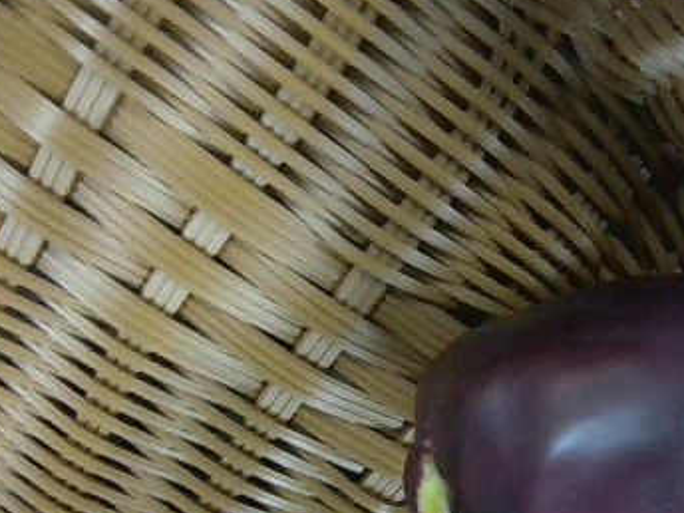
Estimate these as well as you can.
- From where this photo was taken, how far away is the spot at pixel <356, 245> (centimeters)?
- ~20.1 cm
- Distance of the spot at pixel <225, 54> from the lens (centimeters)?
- ~19.0 cm
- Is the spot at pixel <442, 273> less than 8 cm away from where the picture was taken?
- no
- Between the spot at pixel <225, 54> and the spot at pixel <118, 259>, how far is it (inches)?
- ~1.9 in
